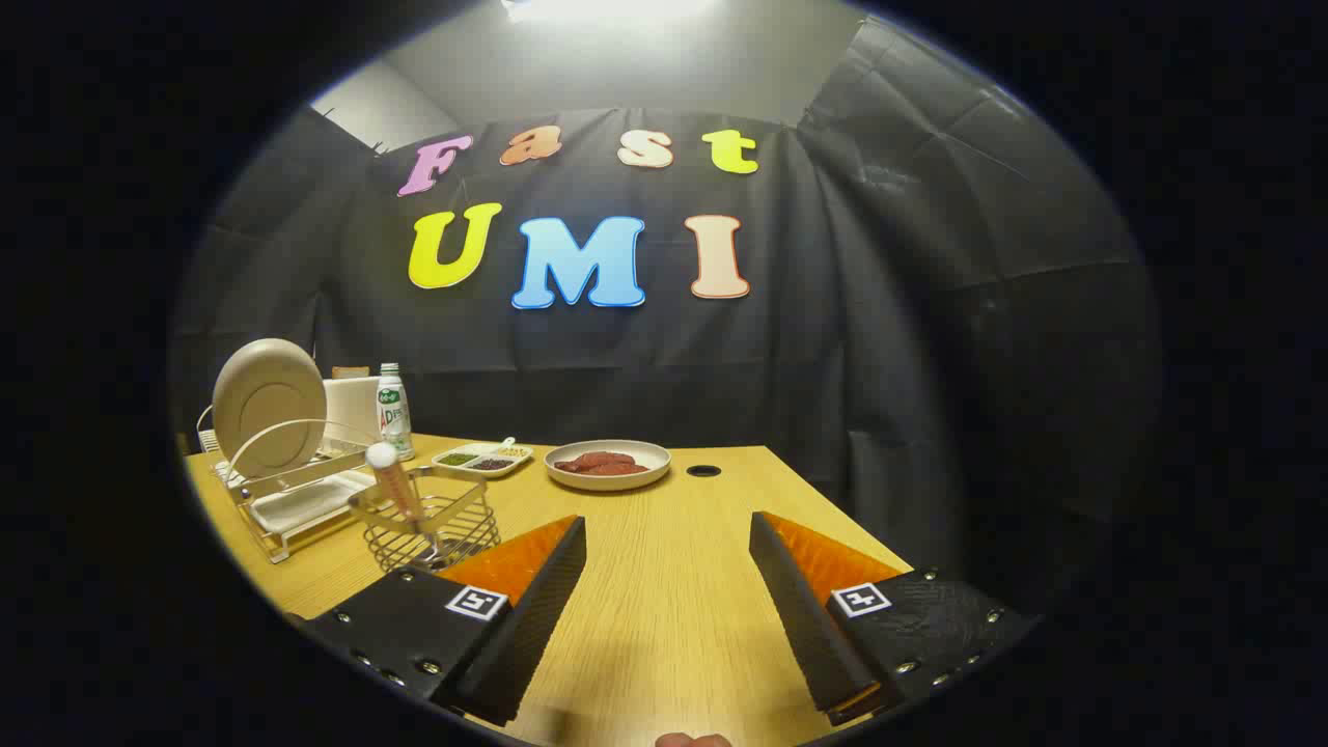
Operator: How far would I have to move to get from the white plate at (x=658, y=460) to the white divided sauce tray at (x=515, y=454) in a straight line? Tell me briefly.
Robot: Close to 25 cm.
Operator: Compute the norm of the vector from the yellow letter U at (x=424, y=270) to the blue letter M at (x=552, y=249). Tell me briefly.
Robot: My estimate is 39 cm.
